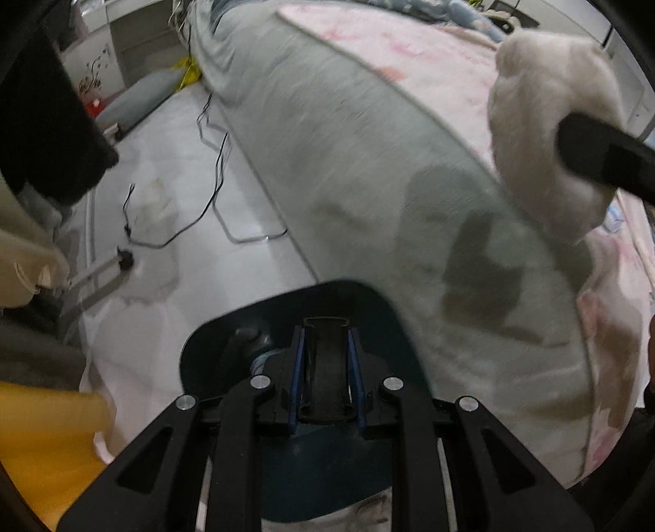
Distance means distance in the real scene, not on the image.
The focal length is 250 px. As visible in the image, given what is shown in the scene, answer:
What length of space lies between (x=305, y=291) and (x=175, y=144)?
31.13 inches

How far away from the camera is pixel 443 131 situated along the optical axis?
154 mm

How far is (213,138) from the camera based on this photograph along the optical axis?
68.3cm

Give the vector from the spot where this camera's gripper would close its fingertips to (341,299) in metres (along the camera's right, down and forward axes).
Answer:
(0.016, -0.007, 0.116)

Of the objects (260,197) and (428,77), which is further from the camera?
(260,197)

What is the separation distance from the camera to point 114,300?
1.480 ft

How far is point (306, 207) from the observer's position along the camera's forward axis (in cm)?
34.2

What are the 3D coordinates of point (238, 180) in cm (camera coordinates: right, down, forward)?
(-23.8, -24.7, 62.4)

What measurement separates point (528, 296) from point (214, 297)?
52.9cm

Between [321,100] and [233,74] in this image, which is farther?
[233,74]

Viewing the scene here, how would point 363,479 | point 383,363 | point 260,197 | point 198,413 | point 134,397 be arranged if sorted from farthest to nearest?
point 260,197
point 134,397
point 363,479
point 383,363
point 198,413

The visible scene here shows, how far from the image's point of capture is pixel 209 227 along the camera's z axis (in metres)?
0.560

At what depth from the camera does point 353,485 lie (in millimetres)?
199

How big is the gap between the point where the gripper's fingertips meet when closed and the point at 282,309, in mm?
112

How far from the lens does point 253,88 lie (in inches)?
14.12

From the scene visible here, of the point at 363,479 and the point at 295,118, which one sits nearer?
the point at 363,479

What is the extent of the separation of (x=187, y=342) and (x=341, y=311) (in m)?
0.152

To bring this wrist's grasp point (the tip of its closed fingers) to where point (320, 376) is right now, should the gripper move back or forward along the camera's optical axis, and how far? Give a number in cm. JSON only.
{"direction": "back", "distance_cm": 3.4}

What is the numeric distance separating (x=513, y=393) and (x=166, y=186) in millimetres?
830

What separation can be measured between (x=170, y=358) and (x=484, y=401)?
1.774ft

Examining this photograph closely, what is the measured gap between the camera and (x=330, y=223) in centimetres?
29.6

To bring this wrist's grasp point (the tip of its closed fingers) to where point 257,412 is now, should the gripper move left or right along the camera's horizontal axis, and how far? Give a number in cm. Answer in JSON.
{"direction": "left", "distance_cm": 2.1}

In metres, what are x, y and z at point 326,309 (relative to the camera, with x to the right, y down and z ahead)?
(0.001, 0.037, 0.245)

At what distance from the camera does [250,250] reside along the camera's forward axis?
0.552 meters

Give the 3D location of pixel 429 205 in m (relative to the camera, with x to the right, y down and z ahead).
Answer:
(0.077, -0.049, 0.172)

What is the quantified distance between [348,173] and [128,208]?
2.237ft

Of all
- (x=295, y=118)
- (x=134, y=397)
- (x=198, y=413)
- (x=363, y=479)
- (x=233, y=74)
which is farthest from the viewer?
(x=233, y=74)
